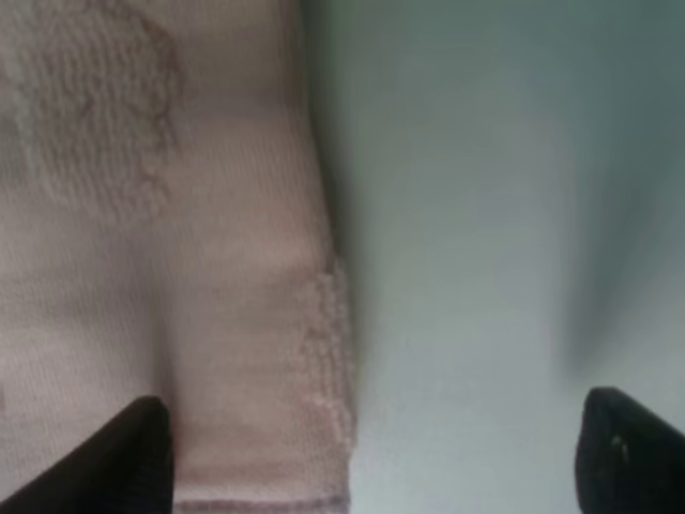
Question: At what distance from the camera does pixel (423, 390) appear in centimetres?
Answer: approx. 12.4 cm

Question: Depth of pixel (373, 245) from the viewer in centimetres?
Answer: approx. 11.7 cm

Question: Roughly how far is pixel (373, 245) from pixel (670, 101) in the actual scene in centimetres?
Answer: approx. 5.6 cm

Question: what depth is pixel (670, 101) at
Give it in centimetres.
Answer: approx. 11.2 cm

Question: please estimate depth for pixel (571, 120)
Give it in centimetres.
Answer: approx. 11.2 cm

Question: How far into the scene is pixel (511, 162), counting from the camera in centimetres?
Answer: approx. 11.4 cm

